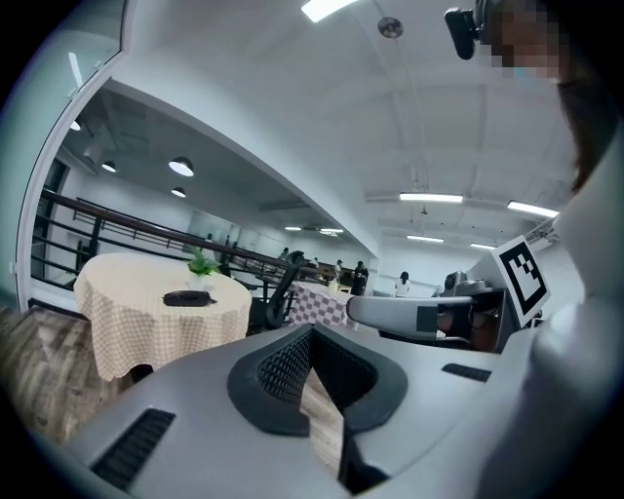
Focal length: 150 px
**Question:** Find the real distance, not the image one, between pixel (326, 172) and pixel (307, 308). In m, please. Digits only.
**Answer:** 2.50

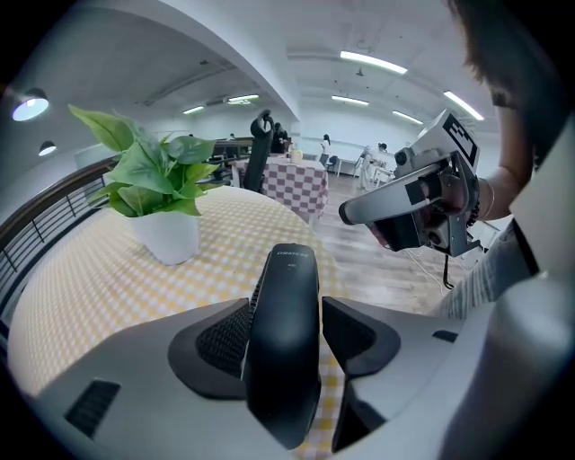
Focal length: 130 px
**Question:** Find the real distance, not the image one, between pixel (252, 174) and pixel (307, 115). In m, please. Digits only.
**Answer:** 5.69

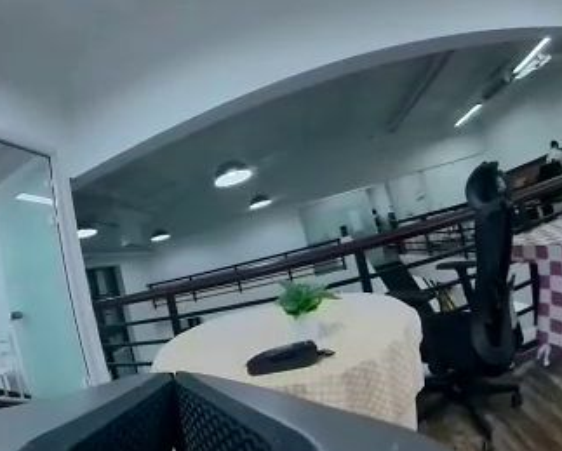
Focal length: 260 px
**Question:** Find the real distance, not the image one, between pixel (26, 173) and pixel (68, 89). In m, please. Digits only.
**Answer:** 1.17

